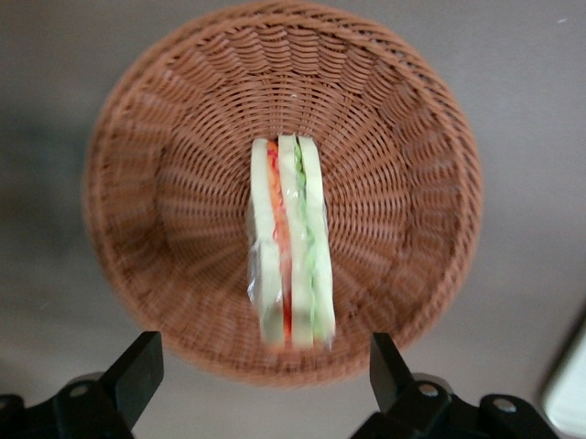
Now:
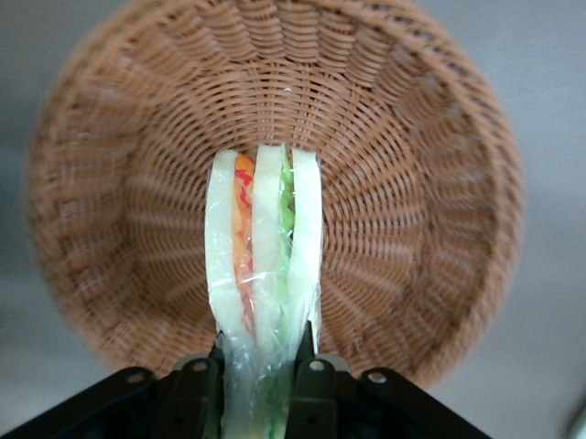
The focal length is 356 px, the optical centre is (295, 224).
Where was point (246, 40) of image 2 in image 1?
[262, 57]
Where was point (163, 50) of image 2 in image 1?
[197, 65]
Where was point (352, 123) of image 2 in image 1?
[345, 122]
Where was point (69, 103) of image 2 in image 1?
[124, 105]
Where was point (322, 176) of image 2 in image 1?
[322, 165]
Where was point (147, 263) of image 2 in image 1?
[175, 241]
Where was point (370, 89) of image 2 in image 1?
[360, 95]
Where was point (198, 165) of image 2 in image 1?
[220, 157]
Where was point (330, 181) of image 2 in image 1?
[328, 169]
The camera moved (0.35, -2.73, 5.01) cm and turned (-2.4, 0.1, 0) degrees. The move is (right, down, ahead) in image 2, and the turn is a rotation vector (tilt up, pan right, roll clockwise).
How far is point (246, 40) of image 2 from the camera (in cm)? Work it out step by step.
Match in image 1: (262, 57)
Lens distortion: small
Corrected for the turn = (262, 57) rotated by (2.4, -0.1, 0) degrees = (261, 38)
Parallax in x = 261 - 246 = 15 px
Pixels from centre = 261 - 295 = -34 px
Depth = (focal length * move right - pixels from centre * move ahead) / parallax = (356 * 0.35 - (-34) * 5.01) / 15 = (124.6 - (-170.34)) / 15 = 294.94 / 15 = 19.7 cm
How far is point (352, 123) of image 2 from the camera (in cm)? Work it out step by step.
Match in image 1: (345, 122)
Lens distortion: small
Corrected for the turn = (345, 122) rotated by (2.4, -0.1, 0) degrees = (345, 106)
Parallax in y = 106 - 123 = -17 px
Pixels from centre = 106 - 224 = -118 px
Depth = (focal length * move down - pixels from centre * move ahead) / parallax = (356 * (-2.73) - (-118) * 5.01) / (-17) = (-971.88 - (-591.18)) / (-17) = -380.7 / (-17) = 22.4 cm
